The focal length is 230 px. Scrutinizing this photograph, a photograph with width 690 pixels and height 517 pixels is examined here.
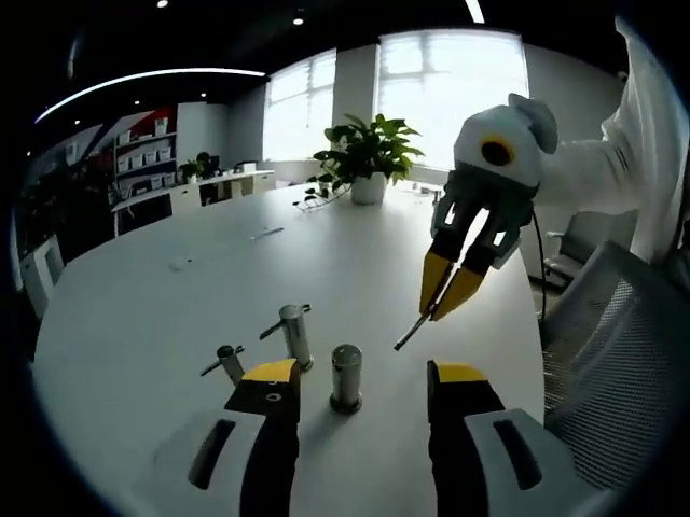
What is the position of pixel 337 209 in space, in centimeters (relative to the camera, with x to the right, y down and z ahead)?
(-7.2, -18.3, 76.9)

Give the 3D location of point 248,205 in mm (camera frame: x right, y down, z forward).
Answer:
(-445, -232, 823)

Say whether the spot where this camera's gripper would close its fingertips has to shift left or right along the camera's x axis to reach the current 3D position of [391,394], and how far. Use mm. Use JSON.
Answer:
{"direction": "right", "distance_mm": 25}

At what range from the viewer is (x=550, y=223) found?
65.50 inches

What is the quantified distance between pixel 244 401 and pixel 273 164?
14.048 ft

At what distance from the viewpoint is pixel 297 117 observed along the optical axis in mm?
3083

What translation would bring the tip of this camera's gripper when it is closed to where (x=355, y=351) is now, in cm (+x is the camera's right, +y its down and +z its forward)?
(-0.6, -0.1, 2.5)

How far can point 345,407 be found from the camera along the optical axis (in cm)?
15.5

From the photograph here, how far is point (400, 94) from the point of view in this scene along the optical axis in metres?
2.107

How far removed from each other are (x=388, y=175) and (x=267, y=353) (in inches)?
26.86

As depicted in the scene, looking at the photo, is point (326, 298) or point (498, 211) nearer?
point (498, 211)

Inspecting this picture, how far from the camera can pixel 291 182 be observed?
352.3 cm

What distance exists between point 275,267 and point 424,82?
8.853 ft

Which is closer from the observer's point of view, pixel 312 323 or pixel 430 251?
pixel 430 251

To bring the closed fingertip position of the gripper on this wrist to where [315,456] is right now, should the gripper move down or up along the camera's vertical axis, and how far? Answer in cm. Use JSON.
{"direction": "down", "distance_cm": 8.1}

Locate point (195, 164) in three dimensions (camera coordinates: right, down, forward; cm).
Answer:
(-226.4, -136.7, 234.5)

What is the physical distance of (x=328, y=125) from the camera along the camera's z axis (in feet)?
9.305

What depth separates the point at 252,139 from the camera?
3769 millimetres

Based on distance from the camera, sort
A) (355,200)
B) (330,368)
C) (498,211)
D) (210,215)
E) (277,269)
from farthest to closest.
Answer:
(355,200)
(210,215)
(277,269)
(330,368)
(498,211)

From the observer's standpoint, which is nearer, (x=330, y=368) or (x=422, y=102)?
(x=330, y=368)

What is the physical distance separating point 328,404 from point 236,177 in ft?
11.110

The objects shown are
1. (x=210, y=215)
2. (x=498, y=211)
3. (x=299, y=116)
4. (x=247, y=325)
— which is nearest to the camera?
(x=498, y=211)

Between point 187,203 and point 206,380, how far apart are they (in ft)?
9.433

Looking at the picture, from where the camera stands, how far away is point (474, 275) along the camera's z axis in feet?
0.513

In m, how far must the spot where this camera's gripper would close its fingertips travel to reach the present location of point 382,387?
0.086

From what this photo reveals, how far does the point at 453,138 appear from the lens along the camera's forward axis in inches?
79.31

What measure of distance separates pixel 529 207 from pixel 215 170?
397.2 cm
